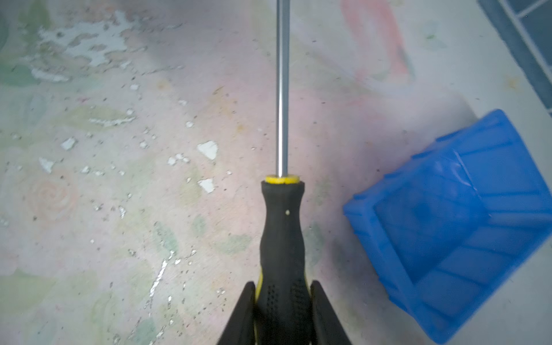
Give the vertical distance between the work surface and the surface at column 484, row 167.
25 millimetres
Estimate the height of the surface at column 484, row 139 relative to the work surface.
38 millimetres
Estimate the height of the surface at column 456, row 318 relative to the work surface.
52 millimetres
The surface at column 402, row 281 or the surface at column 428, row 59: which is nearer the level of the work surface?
The surface at column 428, row 59
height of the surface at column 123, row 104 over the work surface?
0 millimetres
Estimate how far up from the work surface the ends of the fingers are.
114 millimetres
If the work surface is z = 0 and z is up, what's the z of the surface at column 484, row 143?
36 millimetres
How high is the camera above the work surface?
213 millimetres
